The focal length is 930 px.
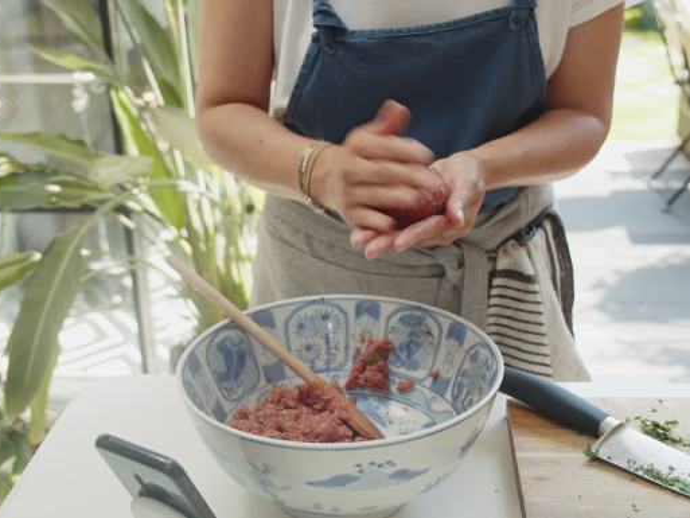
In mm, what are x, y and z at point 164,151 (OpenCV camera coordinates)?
(-373, -223, 1946)

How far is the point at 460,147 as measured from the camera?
97 cm

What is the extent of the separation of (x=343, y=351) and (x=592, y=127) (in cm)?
35

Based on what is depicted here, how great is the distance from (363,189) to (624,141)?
3646 millimetres

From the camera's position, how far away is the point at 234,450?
65 centimetres

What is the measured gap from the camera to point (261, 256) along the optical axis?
110cm

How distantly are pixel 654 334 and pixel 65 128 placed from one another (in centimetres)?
179

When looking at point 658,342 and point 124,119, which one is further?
point 658,342

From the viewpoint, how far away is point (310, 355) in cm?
88

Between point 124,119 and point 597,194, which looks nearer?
point 124,119

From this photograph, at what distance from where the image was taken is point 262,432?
750 mm

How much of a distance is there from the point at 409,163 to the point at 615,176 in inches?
130

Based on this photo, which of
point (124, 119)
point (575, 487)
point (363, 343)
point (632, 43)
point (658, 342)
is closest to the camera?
point (575, 487)

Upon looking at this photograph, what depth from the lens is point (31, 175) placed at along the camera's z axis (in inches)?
62.1

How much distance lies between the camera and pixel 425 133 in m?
0.98

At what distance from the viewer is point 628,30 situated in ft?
17.4

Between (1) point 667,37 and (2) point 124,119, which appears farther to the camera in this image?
(1) point 667,37

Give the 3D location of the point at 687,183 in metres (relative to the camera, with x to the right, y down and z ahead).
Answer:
(1.35, -0.30, 3.63)

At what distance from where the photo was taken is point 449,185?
2.54 ft

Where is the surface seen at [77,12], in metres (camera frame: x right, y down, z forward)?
(-0.47, -0.43, 1.66)

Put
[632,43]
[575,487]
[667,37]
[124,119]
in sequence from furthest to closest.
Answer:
1. [632,43]
2. [667,37]
3. [124,119]
4. [575,487]

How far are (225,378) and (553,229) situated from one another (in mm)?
446

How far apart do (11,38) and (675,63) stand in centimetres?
375
